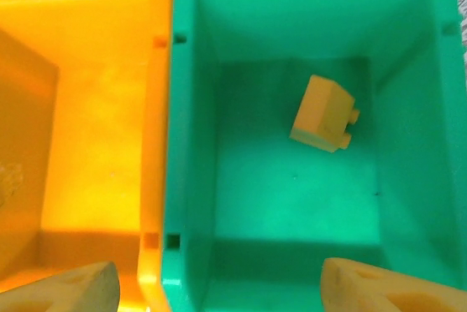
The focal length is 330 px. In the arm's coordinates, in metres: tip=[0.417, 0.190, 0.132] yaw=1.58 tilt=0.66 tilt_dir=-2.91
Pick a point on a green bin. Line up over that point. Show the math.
Green bin: pixel (262, 204)
Spot straight below the gripper: (249, 244)
Error right in the picture ≈ 0.009 m
Error up in the picture ≈ 0.024 m
Picture right, in the arm's axes = (cos(yaw), sin(yaw)) = (cos(1.58), sin(1.58)) = (-0.009, 1.000)
Picture up, in the arm's axes = (-sin(yaw), cos(yaw)) = (-1.000, -0.009)
Move = error right × picture right + error up × picture up = 0.009 × (-0.009, 1.000) + 0.024 × (-1.000, -0.009) = (-0.024, 0.009) m
Goal = tip + move = (0.417, 0.190) + (-0.024, 0.009) = (0.393, 0.199) m
Distance to move = √((-0.024)² + 0.009²) = 0.026 m
Lined up before moving (within 0.02 m)? 0.026 ≥ 0.02, so no
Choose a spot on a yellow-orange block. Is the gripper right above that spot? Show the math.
Yellow-orange block: pixel (326, 112)
Spot straight below the gripper: (249, 244)
Error right in the picture ≈ 0.047 m
Error up in the picture ≈ 0.071 m
Picture right, in the arm's axes = (cos(yaw), sin(yaw)) = (cos(1.58), sin(1.58)) = (-0.009, 1.000)
Picture up, in the arm's axes = (-sin(yaw), cos(yaw)) = (-1.000, -0.009)
Move = error right × picture right + error up × picture up = 0.047 × (-0.009, 1.000) + 0.071 × (-1.000, -0.009) = (-0.071, 0.046) m
Goal = tip + move = (0.417, 0.190) + (-0.071, 0.046) = (0.346, 0.236) m
Distance to move = √((-0.071)² + 0.046²) = 0.085 m
Lined up (within 0.02 m)? 0.085 ≥ 0.02, so no
